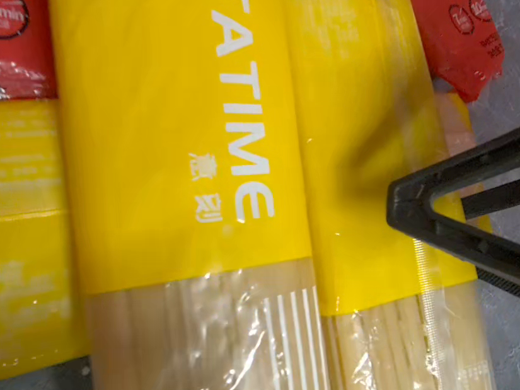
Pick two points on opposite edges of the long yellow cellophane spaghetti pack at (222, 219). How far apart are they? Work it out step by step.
True size ≈ 7.3 cm
Opposite edges: (76, 239), (305, 209)
Size in the image = √((305 - 76)² + (239 - 209)²) = 231 px
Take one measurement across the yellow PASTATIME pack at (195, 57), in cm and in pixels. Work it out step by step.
True size ≈ 7.5 cm
Opposite edges: (59, 72), (287, 47)
Size in the image = √((287 - 59)² + (72 - 47)²) = 229 px
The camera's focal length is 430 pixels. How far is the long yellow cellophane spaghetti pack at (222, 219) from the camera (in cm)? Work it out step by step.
Distance = focal length × true size / size in the image = 430 × 7.3 / 231 = 13.6 cm
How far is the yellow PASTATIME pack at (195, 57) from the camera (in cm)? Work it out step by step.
Distance = focal length × true size / size in the image = 430 × 7.5 / 229 = 14.1 cm
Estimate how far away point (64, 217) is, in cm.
13.8
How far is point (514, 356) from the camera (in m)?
0.26
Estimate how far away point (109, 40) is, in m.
0.13
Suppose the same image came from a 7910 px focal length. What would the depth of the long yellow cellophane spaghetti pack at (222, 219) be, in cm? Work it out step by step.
Distance = focal length × true size / size in the image = 7910 × 7.3 / 231 = 250.0 cm
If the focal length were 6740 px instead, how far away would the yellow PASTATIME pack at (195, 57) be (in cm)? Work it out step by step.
Distance = focal length × true size / size in the image = 6740 × 7.5 / 229 = 220.7 cm
